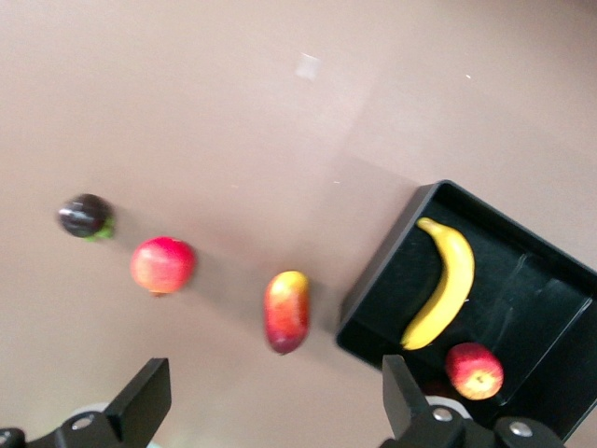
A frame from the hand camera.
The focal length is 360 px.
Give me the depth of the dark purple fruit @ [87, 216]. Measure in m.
Around 0.490 metres.

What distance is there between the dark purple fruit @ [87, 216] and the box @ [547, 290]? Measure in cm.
I get 66.1 centimetres.

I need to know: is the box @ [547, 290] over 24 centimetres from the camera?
yes

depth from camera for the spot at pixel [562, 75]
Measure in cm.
Roughly 46.7 centimetres from the viewpoint.

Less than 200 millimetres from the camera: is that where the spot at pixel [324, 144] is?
no

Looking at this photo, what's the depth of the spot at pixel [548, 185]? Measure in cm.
Looks like 49.5 centimetres.

